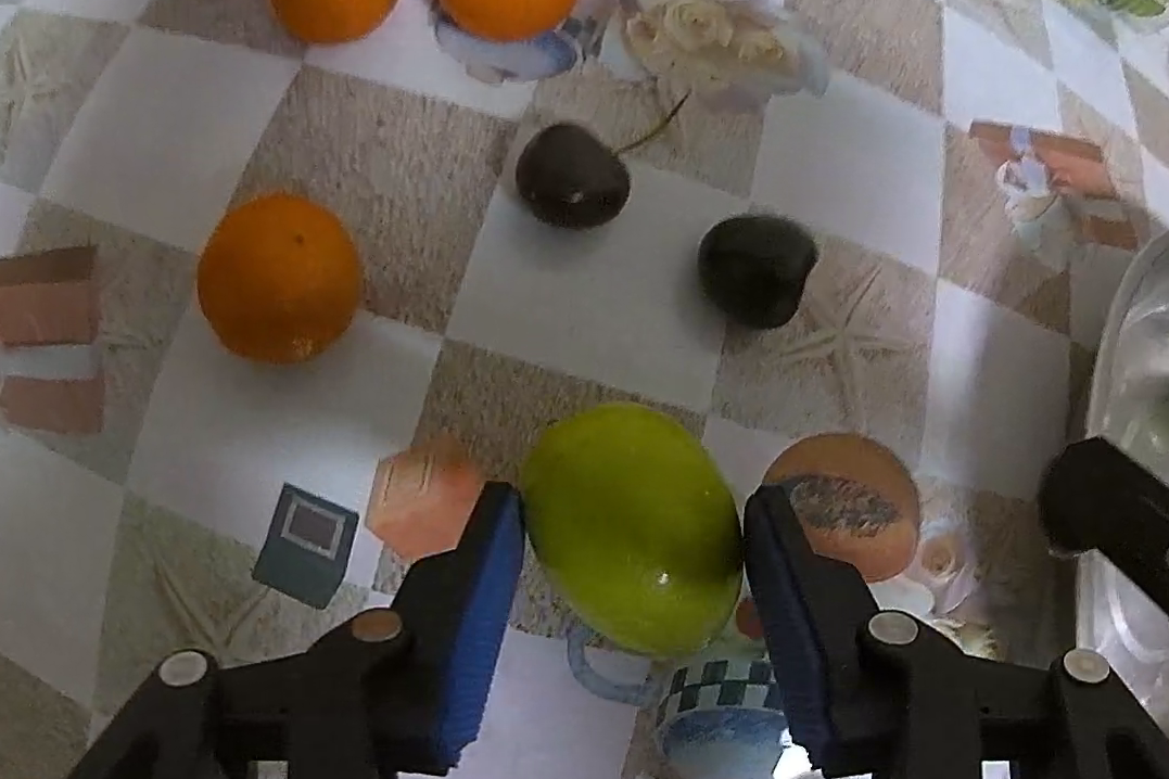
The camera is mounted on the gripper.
<question>Would you need to subtract from the orange at (x=279, y=268)'s x-coordinate to reach the centre's x?</question>
<answer>No.</answer>
<question>Which side of the orange at (x=279, y=268), left or right as the camera sees it, would you poke so that it slides closer to the green fruit at (x=629, y=508)?</question>
<answer>Left.</answer>
<question>If the picture were mirrored top-to-bottom, would the orange at (x=279, y=268) then sit nearer the top edge than the green fruit at (x=629, y=508)?</question>
<answer>No.</answer>
